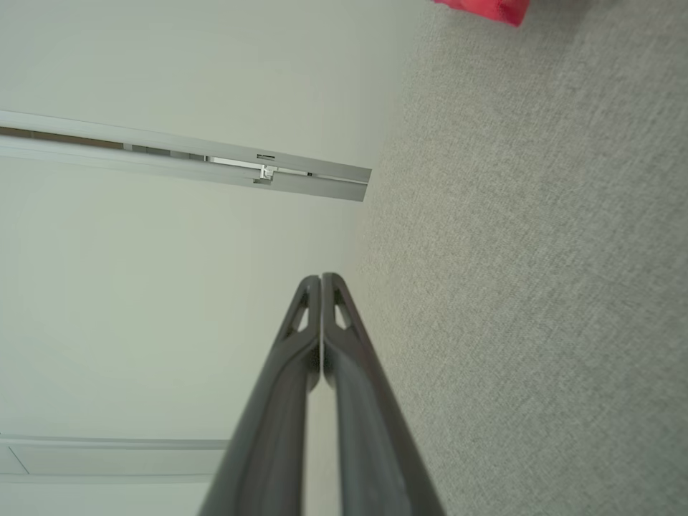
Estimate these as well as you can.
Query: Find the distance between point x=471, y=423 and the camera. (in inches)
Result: Point x=471, y=423 sits 8.0 in from the camera.
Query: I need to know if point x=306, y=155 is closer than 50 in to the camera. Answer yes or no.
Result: Yes.
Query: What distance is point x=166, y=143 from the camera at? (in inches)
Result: Point x=166, y=143 lies at roughly 25.1 in from the camera.
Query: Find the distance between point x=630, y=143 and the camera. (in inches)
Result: Point x=630, y=143 lies at roughly 5.4 in from the camera.
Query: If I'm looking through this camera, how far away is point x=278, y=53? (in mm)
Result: Measured from the camera, point x=278, y=53 is 593 mm away.
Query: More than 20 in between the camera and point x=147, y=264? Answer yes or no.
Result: Yes.
